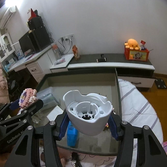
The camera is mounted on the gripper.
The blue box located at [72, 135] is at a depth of 0.15 m.
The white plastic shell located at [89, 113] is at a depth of 0.09 m.
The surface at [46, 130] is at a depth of 0.06 m.
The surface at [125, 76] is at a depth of 0.89 m.
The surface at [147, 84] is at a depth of 0.84 m.
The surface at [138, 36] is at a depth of 0.77 m.
